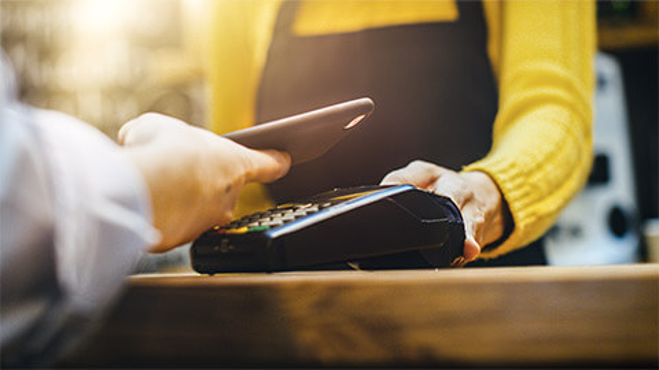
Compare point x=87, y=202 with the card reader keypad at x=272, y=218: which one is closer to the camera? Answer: It looks like point x=87, y=202 is nearer.
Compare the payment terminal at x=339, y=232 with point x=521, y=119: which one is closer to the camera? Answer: It looks like the payment terminal at x=339, y=232 is nearer.
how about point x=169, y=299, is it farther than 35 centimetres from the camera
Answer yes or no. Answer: yes
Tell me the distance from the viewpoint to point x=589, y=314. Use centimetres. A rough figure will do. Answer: Somewhere near 44 centimetres.
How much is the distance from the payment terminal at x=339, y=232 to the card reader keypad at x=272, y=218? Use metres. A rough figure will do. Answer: About 0.04 metres apart.
